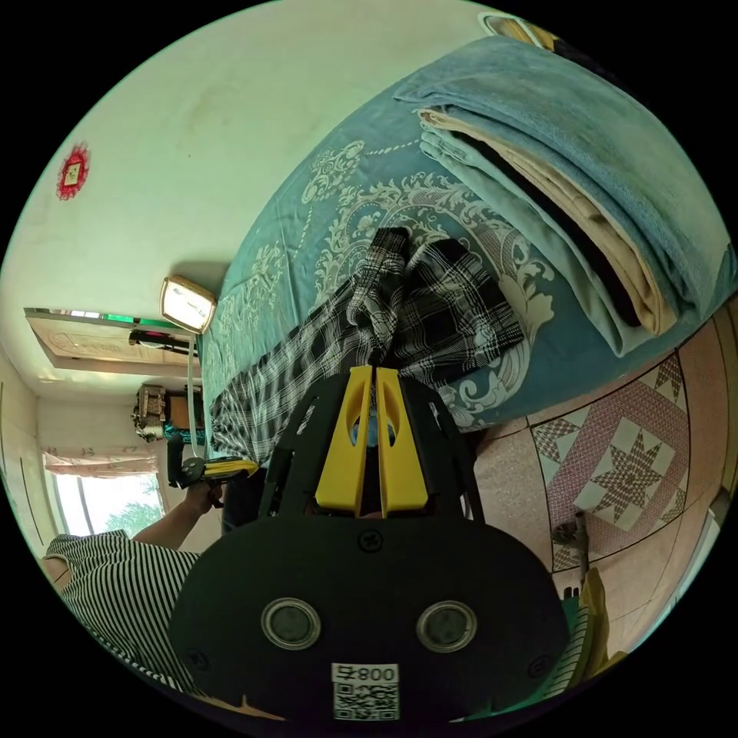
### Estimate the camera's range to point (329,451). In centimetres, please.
7.3 cm.

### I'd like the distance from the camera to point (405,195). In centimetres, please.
23.8 cm.

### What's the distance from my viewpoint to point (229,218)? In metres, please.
0.626 m.

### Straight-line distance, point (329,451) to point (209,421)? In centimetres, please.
115.6 cm.

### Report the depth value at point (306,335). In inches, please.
13.9 in.

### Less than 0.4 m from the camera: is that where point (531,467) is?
No.

